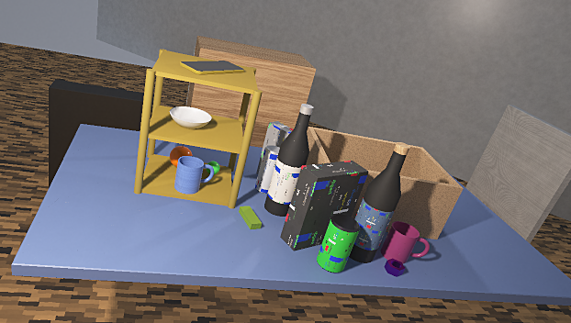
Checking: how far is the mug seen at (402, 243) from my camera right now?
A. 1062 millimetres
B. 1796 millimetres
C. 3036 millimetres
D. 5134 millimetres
A
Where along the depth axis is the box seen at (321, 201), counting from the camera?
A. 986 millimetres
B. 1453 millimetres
A
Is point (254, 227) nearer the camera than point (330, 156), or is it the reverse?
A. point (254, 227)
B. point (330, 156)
A
